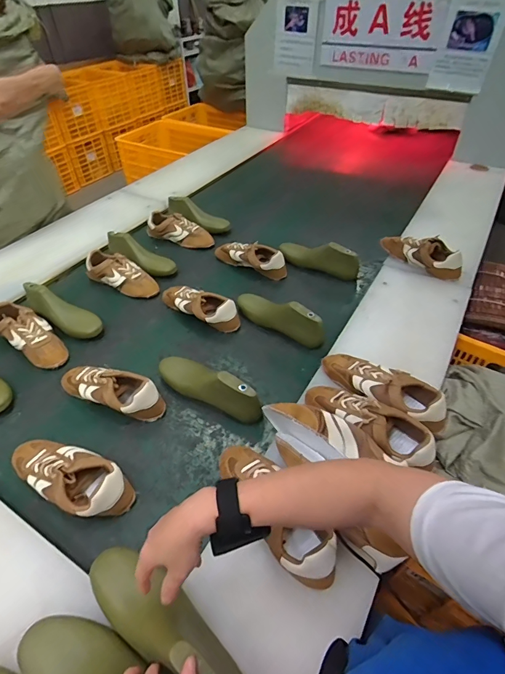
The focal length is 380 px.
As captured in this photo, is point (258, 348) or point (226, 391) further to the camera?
point (258, 348)

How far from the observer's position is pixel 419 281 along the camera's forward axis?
103.6 centimetres

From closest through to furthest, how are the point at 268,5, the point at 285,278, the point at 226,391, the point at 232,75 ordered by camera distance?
the point at 226,391, the point at 285,278, the point at 268,5, the point at 232,75

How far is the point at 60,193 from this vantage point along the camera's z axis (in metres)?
1.458

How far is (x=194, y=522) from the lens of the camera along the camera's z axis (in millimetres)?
388

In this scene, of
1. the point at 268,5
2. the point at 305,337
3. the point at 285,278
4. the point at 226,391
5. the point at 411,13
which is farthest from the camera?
the point at 268,5

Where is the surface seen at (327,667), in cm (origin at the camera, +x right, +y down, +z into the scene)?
(8.0, 35.1, 40.0)

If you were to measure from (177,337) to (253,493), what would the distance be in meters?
0.640

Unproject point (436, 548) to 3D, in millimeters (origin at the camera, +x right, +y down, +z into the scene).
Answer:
(138, 159, 283)

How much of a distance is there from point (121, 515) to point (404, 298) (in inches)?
32.51

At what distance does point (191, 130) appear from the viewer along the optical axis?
2.281 m

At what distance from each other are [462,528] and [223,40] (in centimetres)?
258.1

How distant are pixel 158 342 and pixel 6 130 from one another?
32.75 inches

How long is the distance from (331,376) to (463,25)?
1500 millimetres

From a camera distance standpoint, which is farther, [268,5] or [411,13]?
[268,5]

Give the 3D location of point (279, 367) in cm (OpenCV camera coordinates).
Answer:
(6.7, 7.4, 91.7)

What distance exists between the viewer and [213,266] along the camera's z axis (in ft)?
4.083

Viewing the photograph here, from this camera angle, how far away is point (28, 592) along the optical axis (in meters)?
0.539

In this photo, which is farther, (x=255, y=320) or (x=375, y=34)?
(x=375, y=34)

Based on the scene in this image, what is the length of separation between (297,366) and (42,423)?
0.575 m

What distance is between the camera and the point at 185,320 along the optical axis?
3.337 feet

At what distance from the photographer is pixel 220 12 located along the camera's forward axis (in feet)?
6.804

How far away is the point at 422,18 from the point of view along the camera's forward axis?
1.488 meters
